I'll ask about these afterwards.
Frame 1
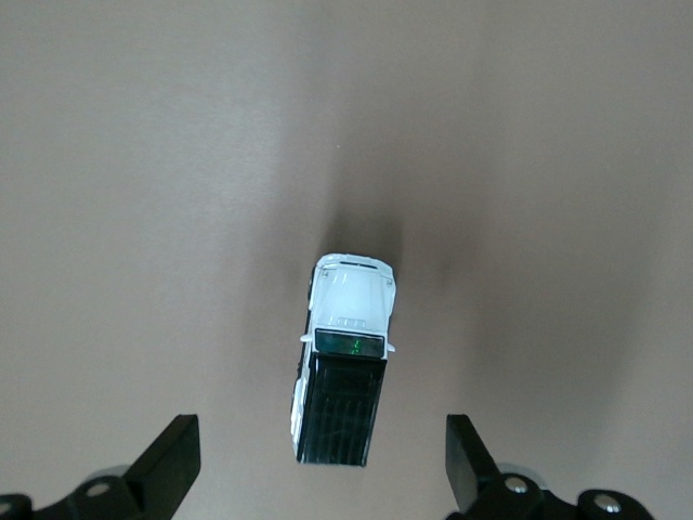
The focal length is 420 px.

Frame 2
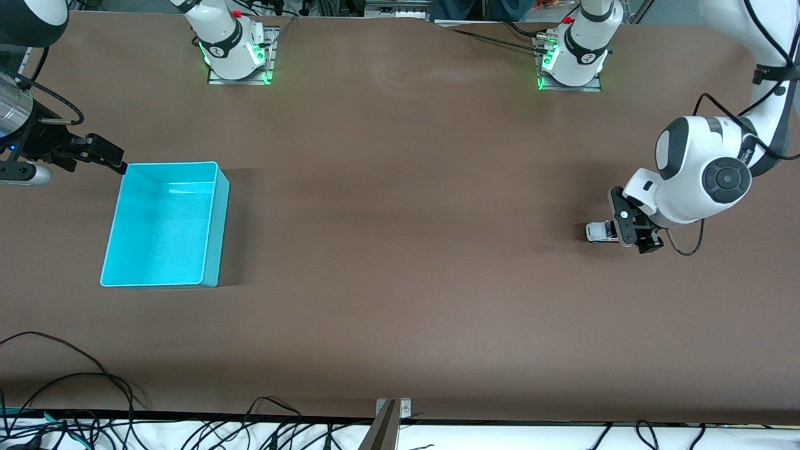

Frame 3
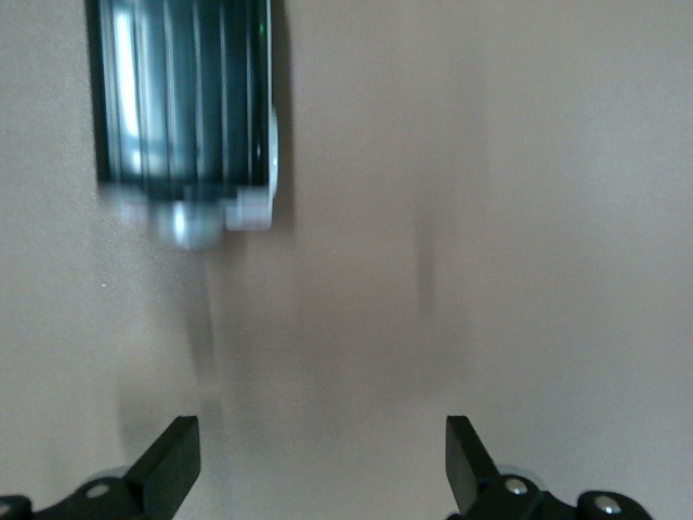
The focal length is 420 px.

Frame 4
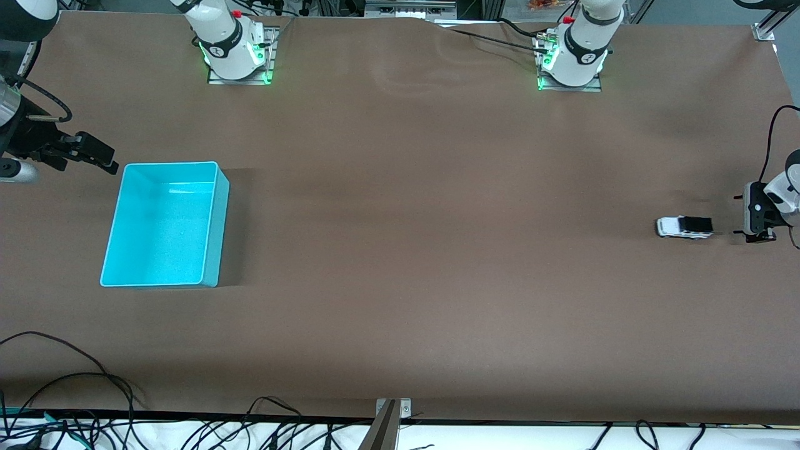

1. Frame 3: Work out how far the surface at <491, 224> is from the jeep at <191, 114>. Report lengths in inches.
~5.0 inches
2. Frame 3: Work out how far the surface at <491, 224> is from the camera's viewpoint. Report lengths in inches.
~7.3 inches
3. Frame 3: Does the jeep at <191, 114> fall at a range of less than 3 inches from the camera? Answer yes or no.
No
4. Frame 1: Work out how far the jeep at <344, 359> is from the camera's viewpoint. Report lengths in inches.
~9.2 inches
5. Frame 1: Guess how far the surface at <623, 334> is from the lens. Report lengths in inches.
~11.9 inches
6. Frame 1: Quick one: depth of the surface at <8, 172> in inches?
~9.4 inches
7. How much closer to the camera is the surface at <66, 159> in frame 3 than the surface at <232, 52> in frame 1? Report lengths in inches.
3.8 inches
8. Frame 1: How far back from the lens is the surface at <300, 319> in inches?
~10.8 inches
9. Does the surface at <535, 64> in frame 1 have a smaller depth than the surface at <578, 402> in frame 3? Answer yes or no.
No
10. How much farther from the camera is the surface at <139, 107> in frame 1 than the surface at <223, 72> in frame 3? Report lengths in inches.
4.4 inches
